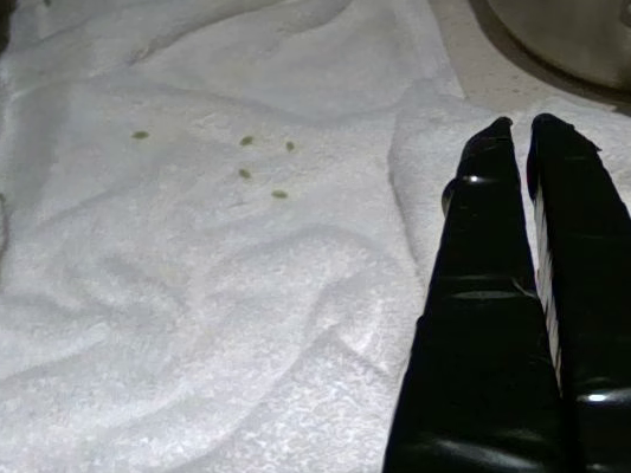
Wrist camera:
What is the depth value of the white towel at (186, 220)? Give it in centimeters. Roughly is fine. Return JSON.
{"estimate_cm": 41}

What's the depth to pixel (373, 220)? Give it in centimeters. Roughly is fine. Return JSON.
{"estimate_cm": 39}

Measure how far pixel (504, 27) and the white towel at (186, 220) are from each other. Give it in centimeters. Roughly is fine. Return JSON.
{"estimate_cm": 25}

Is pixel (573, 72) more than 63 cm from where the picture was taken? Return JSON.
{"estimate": false}

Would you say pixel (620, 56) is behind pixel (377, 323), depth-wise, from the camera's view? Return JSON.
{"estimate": true}

